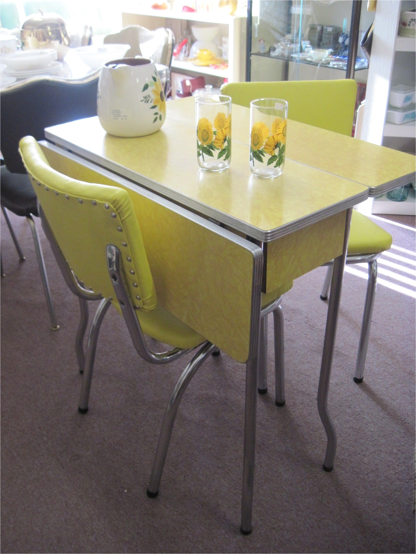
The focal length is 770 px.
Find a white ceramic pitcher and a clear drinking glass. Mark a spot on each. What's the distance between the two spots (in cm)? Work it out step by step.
White ceramic pitcher: at (130, 97), depth ≈ 177.4 cm
Clear drinking glass: at (268, 136), depth ≈ 152.0 cm
Gap in the image plane ≈ 32.5 cm
Depth gap = 177.4 - 152.0 = 25.4 cm
Straight-line distance = √(gap in the image plane² + depth gap²) = √(32.5² + 25.4²) = 41.2 cm
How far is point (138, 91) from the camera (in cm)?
177.0
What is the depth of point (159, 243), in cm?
162.9
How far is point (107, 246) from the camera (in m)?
1.456
